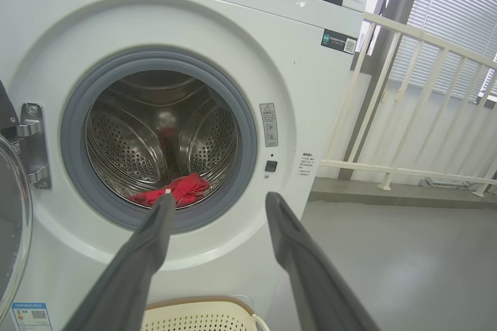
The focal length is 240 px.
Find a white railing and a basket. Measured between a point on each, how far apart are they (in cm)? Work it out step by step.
White railing: pixel (480, 142), depth ≈ 167.5 cm
Basket: pixel (217, 317), depth ≈ 53.0 cm
Difference in the image plane ≈ 204.8 cm
Depth difference = 167.5 − 53.0 = 114.5 cm
Total distance = √(difference in the image plane² + depth difference²) = √(204.8² + 114.5²) = 234.6 cm
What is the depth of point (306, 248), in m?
0.073
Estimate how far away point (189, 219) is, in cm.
46.8
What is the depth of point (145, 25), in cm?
32.7
